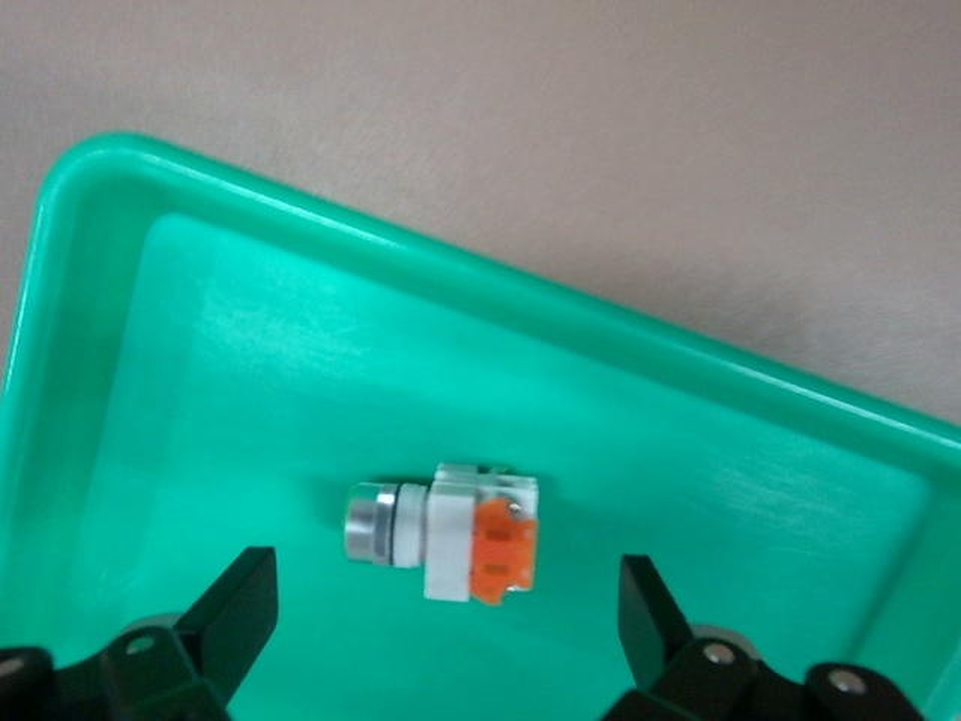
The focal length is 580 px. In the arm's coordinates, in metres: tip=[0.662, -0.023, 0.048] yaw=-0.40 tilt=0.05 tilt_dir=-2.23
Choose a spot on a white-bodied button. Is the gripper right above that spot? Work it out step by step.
White-bodied button: pixel (442, 535)
Going straight down, the gripper lands at: (453, 555)
Offset right in the picture ~ -0.004 m
Offset up in the picture ~ 0.007 m
Picture right, in the arm's axes = (cos(yaw), sin(yaw)) = (cos(-0.40), sin(-0.40)) = (0.921, -0.389)
Picture up, in the arm's axes = (-sin(yaw), cos(yaw)) = (0.389, 0.921)
Move = offset right * picture right + offset up * picture up = -0.004 * (0.921, -0.389) + 0.007 * (0.389, 0.921) = (-0.001, 0.008) m
Goal = tip + move = (0.662, -0.023) + (-0.001, 0.008) = (0.661, -0.015) m
Distance to move = sqrt((-0.001)**2 + 0.008**2) = 0.008 m
Lined up (within 0.02 m)? 0.008 < 0.02, so yes
